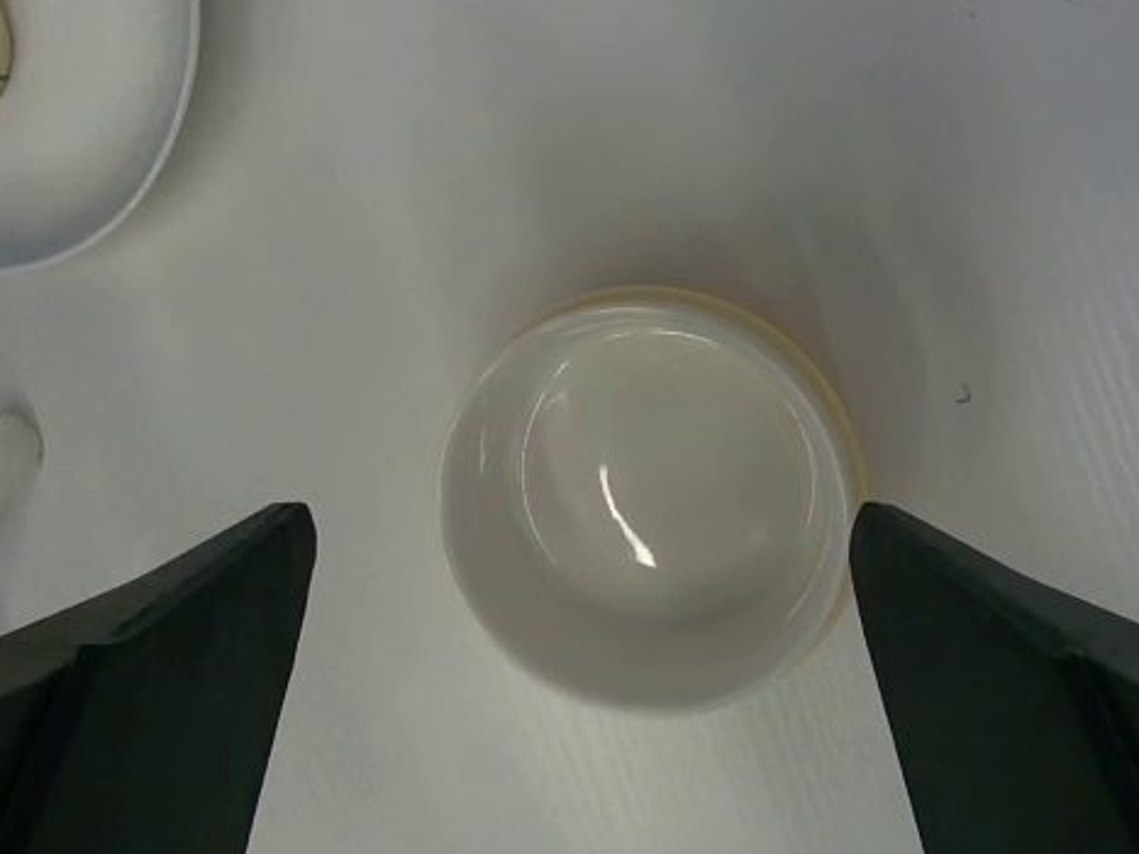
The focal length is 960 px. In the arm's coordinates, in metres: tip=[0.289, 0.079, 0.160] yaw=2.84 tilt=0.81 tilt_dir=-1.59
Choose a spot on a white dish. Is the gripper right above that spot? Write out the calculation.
White dish: pixel (654, 472)
Spot straight below the gripper: (722, 421)
Gap right in the image ≈ -0.020 m
Gap up in the image ≈ -0.016 m
Image right, in the arm's axes = (cos(yaw), sin(yaw)) = (cos(2.84), sin(2.84)) = (-0.955, 0.297)
Image up, in the arm's axes = (-sin(yaw), cos(yaw)) = (-0.297, -0.955)
Move = gap right × image right + gap up × image up = -0.020 × (-0.955, 0.297) + (-0.016) × (-0.297, -0.955) = (0.024, 0.009) m
Goal = tip + move = (0.289, 0.079) + (0.024, 0.009) = (0.313, 0.088) m
Length of the move = √(0.024² + 0.009²) = 0.026 m
Lined up (within 0.02 m)? 0.026 ≥ 0.02, so no
